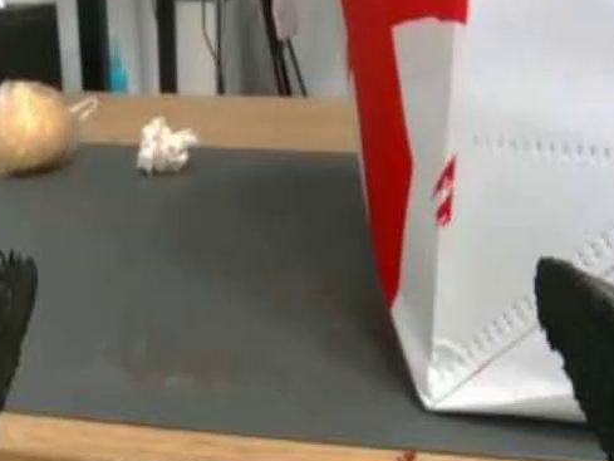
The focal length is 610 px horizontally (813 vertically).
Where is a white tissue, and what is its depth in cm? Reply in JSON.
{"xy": [163, 151], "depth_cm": 57.3}
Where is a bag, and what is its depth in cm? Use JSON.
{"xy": [594, 13], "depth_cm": 22.5}
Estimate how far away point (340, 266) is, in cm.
40.8
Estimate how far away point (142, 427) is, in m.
0.282
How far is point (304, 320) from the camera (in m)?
0.354
